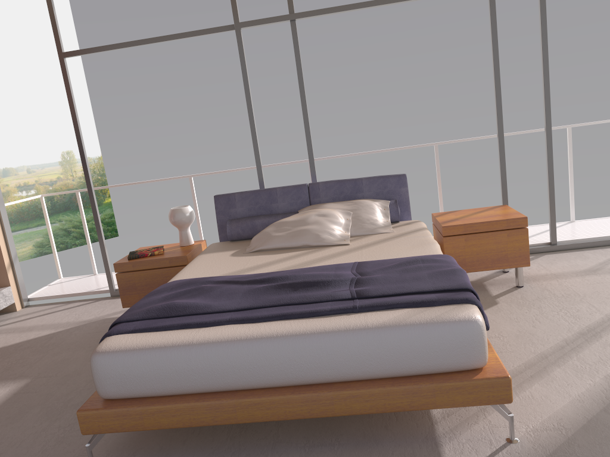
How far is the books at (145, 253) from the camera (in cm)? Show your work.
Opposite edges: (127, 256), (164, 249)
True size ~ 31.4 cm
Size in the image = sqrt((164 - 127)**2 + (256 - 249)**2) = 38 px
Focal length ~ 530 px
Distance from the camera = focal length * true size / size in the image = 530 * 31.4 / 38 = 437.9 cm
